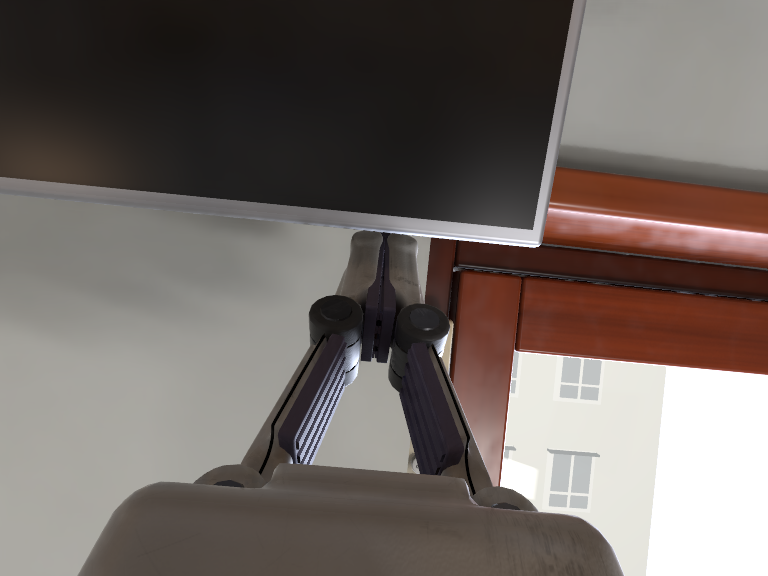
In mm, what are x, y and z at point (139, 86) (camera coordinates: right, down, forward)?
(-67, -55, 100)

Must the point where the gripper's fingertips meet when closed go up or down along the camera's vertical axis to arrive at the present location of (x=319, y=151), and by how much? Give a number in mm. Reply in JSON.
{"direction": "up", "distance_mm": 34}

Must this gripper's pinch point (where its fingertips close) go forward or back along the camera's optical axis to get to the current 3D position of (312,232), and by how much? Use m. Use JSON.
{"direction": "forward", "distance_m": 0.103}

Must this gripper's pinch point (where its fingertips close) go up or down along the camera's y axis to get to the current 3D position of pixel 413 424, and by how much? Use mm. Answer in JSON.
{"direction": "down", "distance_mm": 39}

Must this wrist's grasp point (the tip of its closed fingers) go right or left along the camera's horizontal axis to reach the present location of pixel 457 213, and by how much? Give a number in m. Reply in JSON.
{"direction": "right", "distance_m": 0.022}

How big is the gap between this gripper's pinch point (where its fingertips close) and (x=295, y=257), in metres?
0.12

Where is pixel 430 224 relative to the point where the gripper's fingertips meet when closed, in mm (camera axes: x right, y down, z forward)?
(14, -15, -31)

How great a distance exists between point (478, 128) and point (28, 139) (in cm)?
12.6

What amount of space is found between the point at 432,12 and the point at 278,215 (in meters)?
0.07

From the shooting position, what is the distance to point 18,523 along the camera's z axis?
0.751 feet

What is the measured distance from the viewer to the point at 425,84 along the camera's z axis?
0.322ft

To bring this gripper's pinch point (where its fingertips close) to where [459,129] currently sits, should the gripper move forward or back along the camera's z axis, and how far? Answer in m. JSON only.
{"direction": "back", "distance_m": 0.036}

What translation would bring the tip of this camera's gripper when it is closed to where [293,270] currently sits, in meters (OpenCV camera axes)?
(-0.057, -0.008, 0.102)

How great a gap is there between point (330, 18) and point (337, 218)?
0.167 feet

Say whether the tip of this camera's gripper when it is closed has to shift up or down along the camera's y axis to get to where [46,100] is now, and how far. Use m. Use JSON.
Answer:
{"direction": "up", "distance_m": 0.048}

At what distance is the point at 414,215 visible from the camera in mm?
105

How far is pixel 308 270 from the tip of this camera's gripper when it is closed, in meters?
0.11

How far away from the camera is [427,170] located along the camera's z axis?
0.10m

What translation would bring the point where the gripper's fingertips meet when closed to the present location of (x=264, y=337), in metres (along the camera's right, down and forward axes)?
(-0.076, 0.035, 0.101)

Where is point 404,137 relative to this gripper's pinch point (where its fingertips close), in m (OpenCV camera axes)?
(0.007, -0.038, -0.035)
